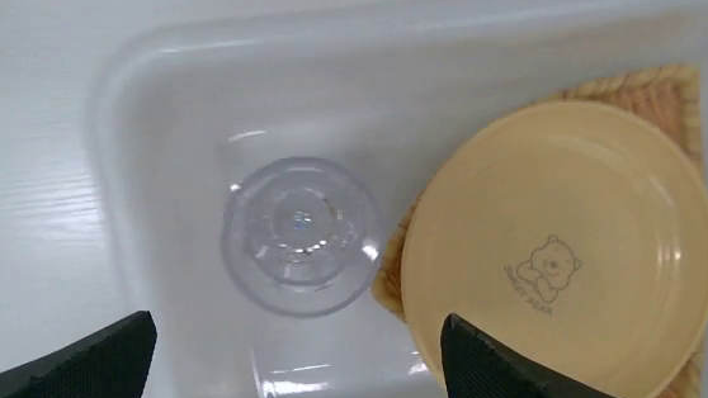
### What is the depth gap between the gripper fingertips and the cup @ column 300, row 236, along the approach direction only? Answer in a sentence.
The fingertips would come level with the cup @ column 300, row 236 after a forward move of 0.156 metres.

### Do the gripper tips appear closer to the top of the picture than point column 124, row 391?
Yes.

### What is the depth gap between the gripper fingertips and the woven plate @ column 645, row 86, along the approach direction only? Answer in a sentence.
The fingertips would come level with the woven plate @ column 645, row 86 after a forward move of 0.198 metres.

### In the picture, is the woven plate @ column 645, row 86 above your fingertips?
Yes.

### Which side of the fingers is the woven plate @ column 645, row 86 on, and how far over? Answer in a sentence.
The TCP must translate sideways to align with the woven plate @ column 645, row 86, by 0.208 metres to the right.

